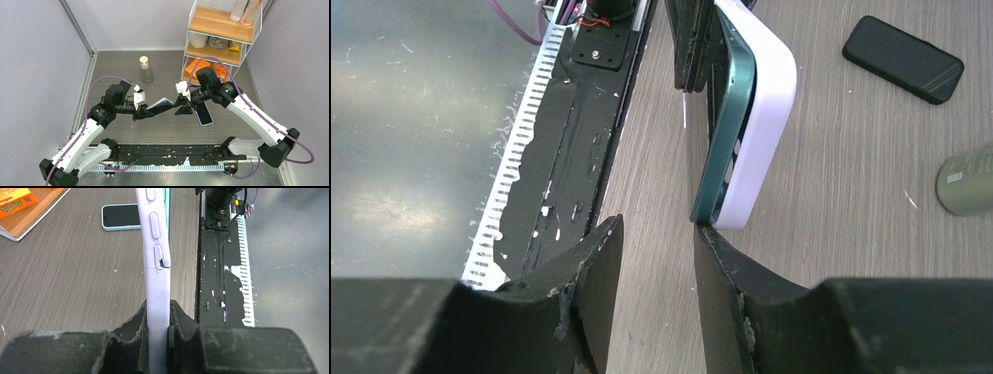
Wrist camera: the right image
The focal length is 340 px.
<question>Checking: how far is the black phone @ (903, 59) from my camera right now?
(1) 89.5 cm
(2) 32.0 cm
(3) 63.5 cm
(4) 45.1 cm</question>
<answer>4</answer>
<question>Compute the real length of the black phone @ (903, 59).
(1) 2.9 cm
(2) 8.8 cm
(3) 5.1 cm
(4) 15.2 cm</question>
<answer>4</answer>
